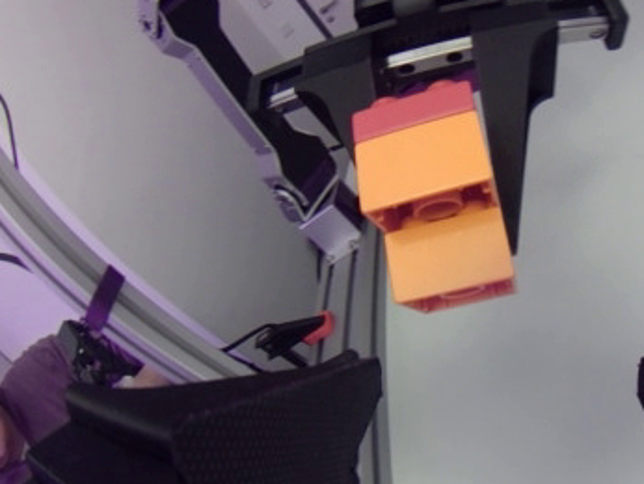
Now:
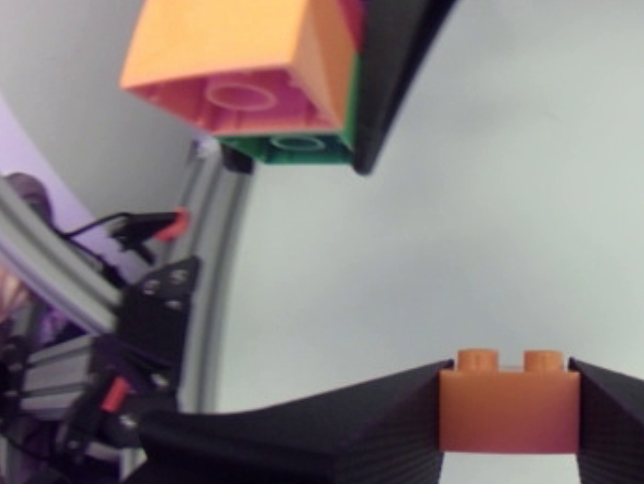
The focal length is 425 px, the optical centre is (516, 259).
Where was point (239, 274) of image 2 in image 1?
[394, 358]
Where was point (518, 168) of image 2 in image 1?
[625, 211]
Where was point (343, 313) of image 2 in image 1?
[502, 372]
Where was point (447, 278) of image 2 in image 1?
[589, 321]
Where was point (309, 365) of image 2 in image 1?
[480, 422]
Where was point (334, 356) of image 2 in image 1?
[501, 410]
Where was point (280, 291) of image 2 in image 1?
[438, 365]
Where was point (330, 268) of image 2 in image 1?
[481, 336]
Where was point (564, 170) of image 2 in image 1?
out of view
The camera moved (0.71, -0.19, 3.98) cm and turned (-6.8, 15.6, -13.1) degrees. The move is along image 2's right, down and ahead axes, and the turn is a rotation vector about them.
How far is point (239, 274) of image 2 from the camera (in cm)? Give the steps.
Match in image 1: (394, 358)
Lens distortion: too large to triangulate
Estimated depth ≈ 31.4 cm
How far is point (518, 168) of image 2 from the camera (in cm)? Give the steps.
Match in image 1: (625, 211)
Lens distortion: small
Corrected for the turn = (625, 211) rotated by (6.8, -15.6, 13.1) degrees = (522, 174)
Shift in y = 174 - 168 = 6 px, too small to triangulate
Estimated depth ≈ 34.1 cm
